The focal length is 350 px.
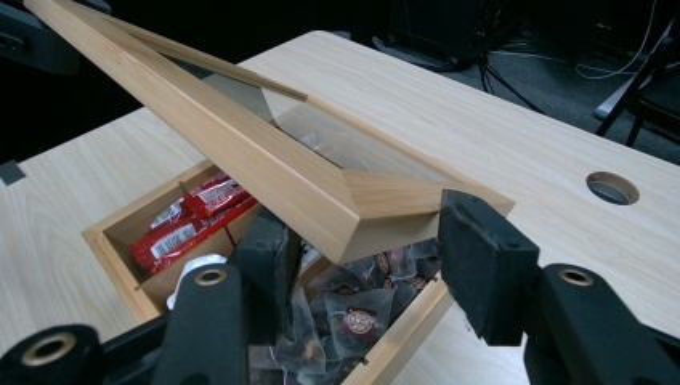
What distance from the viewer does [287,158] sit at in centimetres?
8.3

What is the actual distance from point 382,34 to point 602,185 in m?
1.708

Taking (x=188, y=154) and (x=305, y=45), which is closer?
(x=188, y=154)

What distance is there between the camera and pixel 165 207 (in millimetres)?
295

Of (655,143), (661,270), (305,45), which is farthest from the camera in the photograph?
(655,143)

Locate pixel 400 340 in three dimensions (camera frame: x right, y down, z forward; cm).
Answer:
(3.5, 8.6, 20.1)

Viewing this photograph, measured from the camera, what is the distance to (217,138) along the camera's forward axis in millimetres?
92

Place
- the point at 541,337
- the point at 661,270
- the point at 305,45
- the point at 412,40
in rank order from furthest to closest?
the point at 412,40
the point at 305,45
the point at 661,270
the point at 541,337

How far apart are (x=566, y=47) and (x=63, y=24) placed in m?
1.939

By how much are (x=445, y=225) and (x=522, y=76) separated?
6.267ft

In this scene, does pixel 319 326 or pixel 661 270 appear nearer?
pixel 319 326

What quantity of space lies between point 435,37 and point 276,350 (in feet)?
5.974

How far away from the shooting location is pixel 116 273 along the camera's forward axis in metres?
0.239

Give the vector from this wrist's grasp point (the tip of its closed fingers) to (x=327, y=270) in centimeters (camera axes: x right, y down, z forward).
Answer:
(-1.7, 4.9, 13.7)

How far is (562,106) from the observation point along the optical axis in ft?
4.962

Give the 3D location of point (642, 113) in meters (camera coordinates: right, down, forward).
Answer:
(0.771, -0.201, 0.880)

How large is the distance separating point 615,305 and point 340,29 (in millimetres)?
2066

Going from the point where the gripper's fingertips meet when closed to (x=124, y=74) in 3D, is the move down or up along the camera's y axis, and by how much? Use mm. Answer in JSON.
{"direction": "up", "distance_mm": 51}

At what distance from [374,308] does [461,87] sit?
40.6 centimetres

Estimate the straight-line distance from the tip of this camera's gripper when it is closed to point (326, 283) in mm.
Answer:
152

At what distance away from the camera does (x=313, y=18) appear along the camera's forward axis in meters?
1.607

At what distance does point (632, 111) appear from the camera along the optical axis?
2.926 feet

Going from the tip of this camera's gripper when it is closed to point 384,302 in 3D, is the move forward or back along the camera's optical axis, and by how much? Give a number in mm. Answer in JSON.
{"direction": "forward", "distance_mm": 122}

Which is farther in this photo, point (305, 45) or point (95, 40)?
point (305, 45)

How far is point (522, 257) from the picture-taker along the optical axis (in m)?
0.067

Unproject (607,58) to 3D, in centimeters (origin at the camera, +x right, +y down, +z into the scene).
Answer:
(136.7, -68.2, 176.5)

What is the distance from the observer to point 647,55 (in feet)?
5.264
